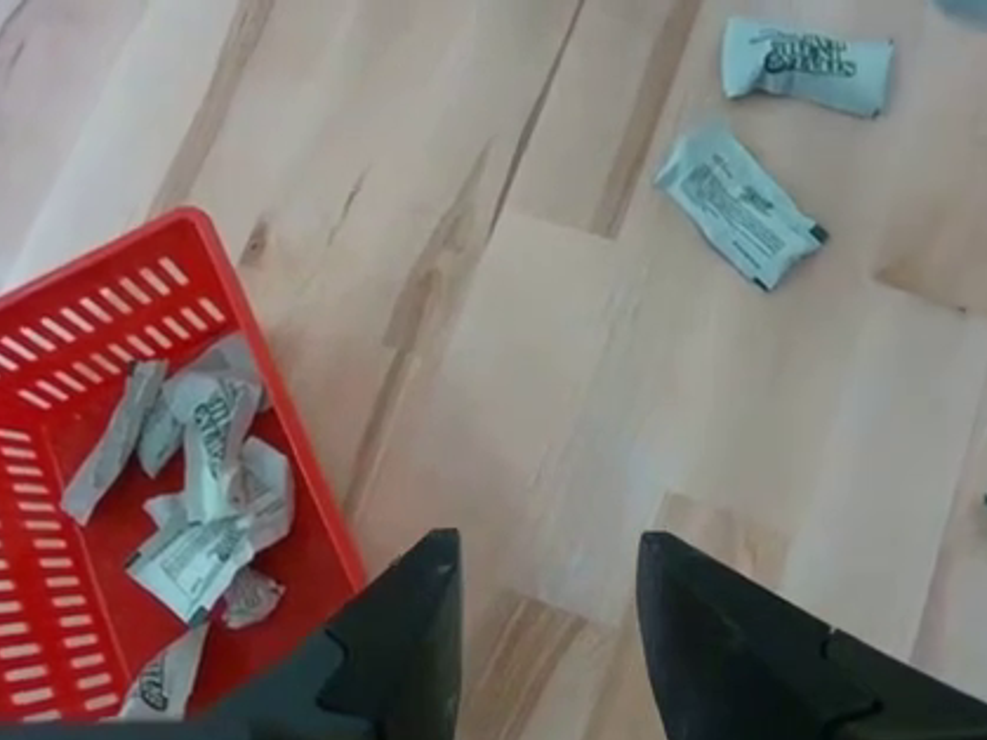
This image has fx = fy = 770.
<question>Drag the green-and-white packet at (714, 177) horizontally toward the nearest side edge of the frame. Which of its sides is at the back, left or right?</question>
<answer>left</answer>
<question>Turned upside down, would this picture show the green-and-white packet at (714, 177) on the gripper's left?</question>
<answer>yes</answer>
